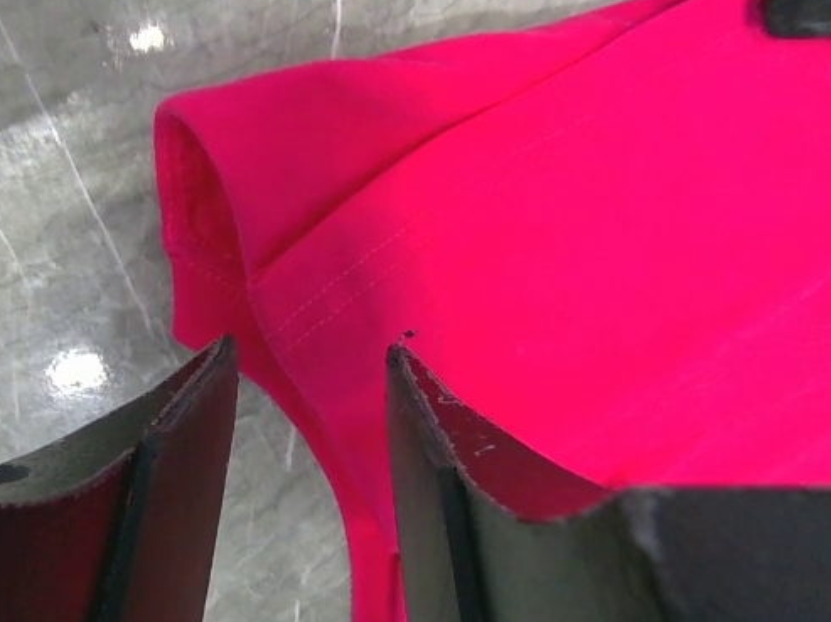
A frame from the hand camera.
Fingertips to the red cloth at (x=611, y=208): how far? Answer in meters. roughly 0.095 metres
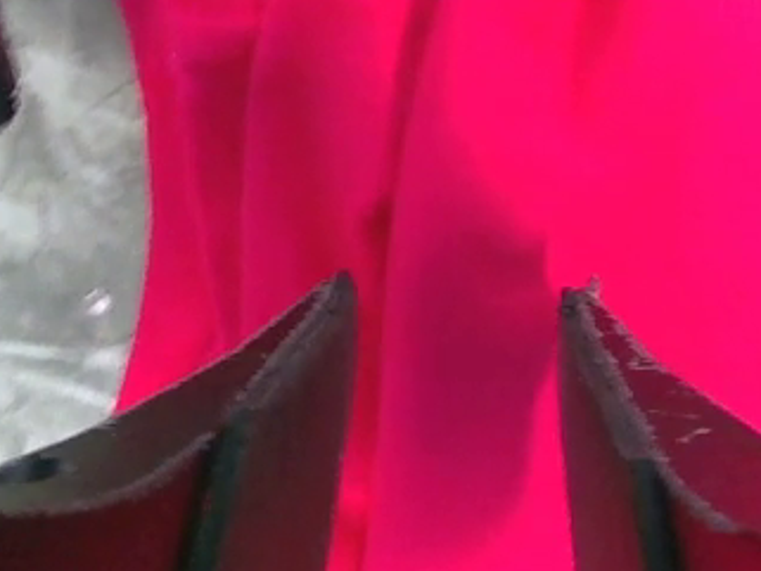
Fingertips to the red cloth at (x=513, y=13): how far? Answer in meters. roughly 0.055 metres
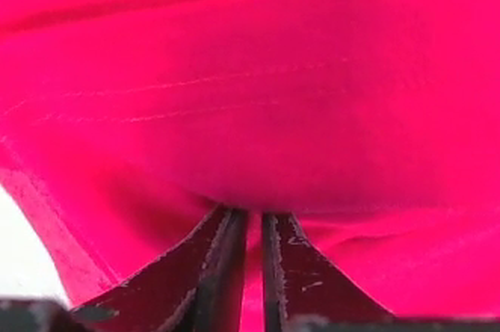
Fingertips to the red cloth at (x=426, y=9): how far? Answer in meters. roughly 0.063 metres
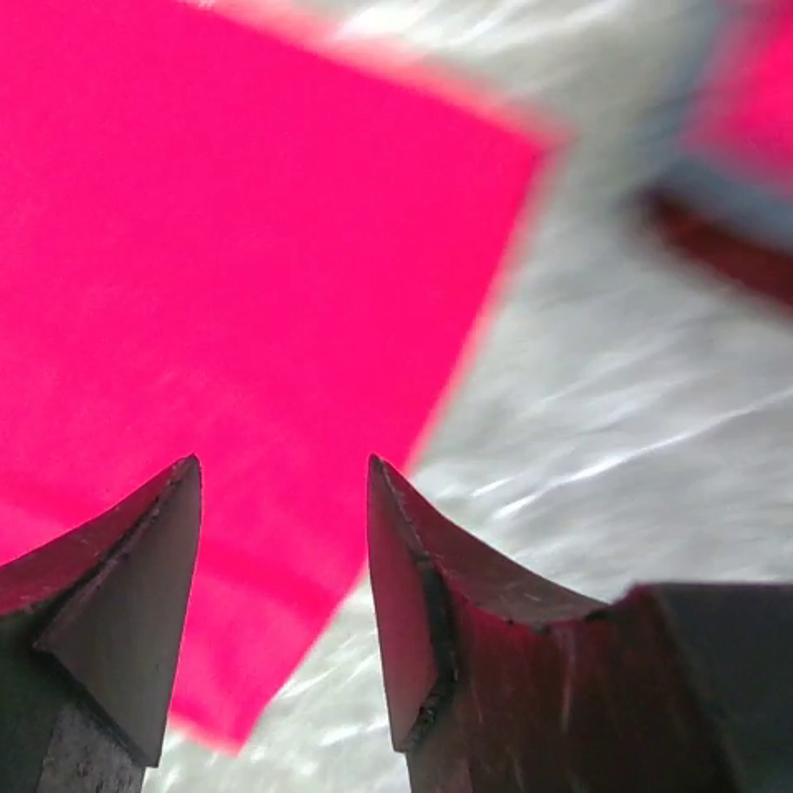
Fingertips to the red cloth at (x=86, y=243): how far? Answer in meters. roughly 0.150 metres
